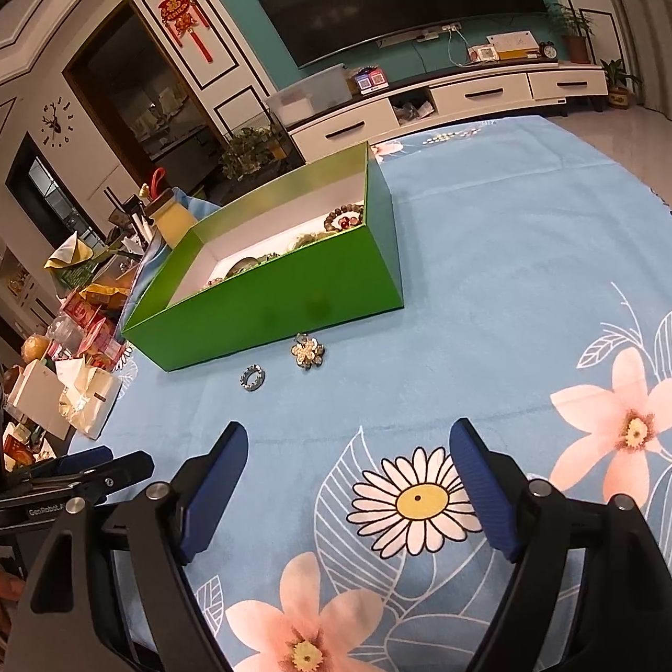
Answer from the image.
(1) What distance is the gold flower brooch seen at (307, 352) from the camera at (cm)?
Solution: 22.8cm.
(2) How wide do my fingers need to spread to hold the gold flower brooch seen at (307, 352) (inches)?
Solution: 1.0in.
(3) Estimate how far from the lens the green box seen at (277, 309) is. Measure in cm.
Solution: 23.8cm.
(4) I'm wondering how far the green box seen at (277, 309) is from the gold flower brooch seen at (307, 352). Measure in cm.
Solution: 4.1cm.
